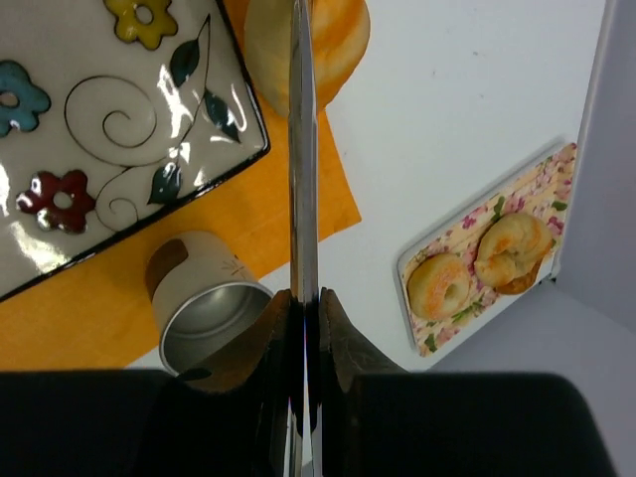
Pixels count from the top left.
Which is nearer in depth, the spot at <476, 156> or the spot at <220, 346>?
spot at <220, 346>
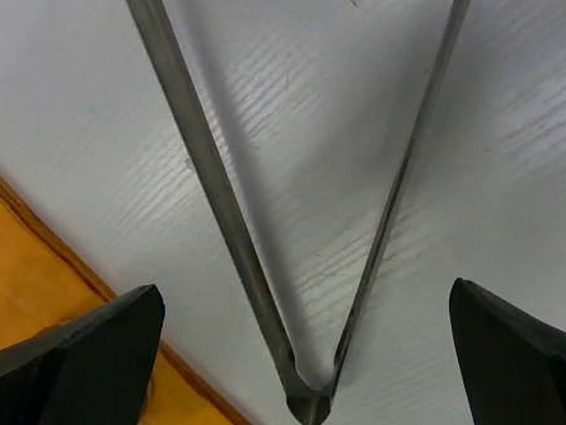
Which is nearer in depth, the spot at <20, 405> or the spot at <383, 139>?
spot at <20, 405>
